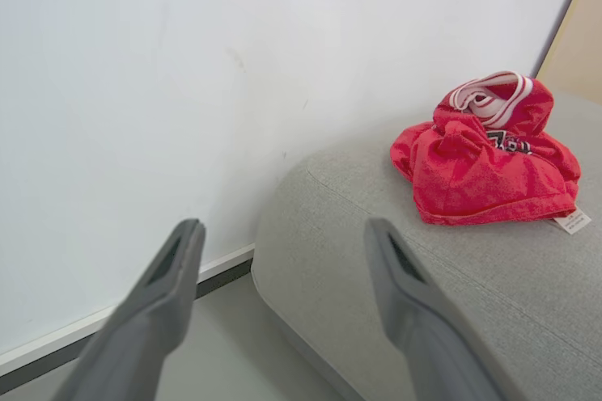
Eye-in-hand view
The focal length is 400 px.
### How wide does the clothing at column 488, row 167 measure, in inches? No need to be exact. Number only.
6

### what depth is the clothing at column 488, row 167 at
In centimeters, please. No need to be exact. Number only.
40

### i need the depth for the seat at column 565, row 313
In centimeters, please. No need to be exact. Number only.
35

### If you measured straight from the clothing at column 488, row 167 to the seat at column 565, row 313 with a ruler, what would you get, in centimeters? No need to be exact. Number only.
15

